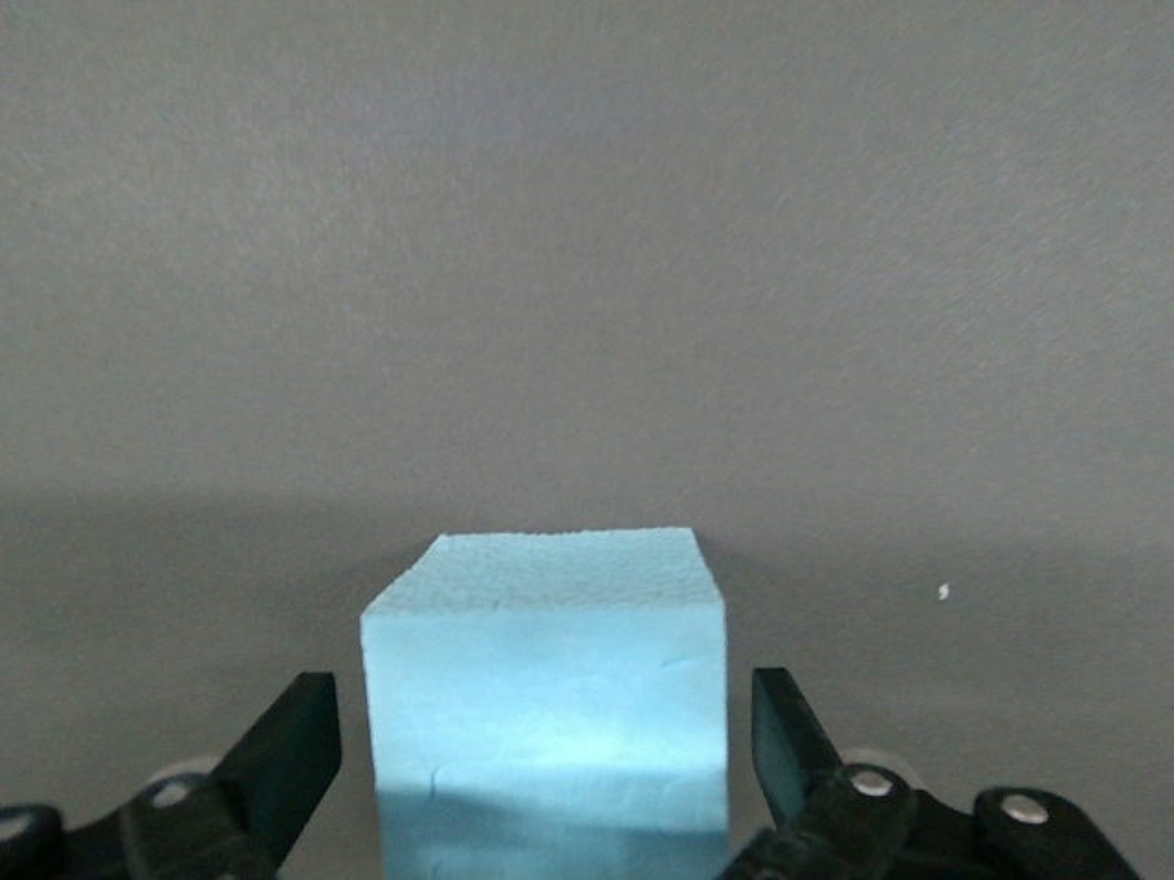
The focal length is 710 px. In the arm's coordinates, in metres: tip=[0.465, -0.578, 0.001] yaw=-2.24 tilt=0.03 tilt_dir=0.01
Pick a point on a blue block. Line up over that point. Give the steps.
Blue block: at (542, 688)
Going straight down, the gripper lands at: (548, 716)
Offset right in the picture ≈ 0.003 m
Offset up in the picture ≈ 0.027 m
Picture right, in the arm's axes = (cos(yaw), sin(yaw)) = (cos(-2.24), sin(-2.24)) = (-0.620, -0.784)
Picture up, in the arm's axes = (-sin(yaw), cos(yaw)) = (0.784, -0.620)
Move = offset right × picture right + offset up × picture up = 0.003 × (-0.620, -0.784) + 0.027 × (0.784, -0.620) = (0.019, -0.019) m
Goal = tip + move = (0.465, -0.578) + (0.019, -0.019) = (0.484, -0.597) m
Length of the move = √(0.019² + (-0.019)²) = 0.027 m
Lined up to begin with (within 0.02 m)? 0.027 ≥ 0.02, so no
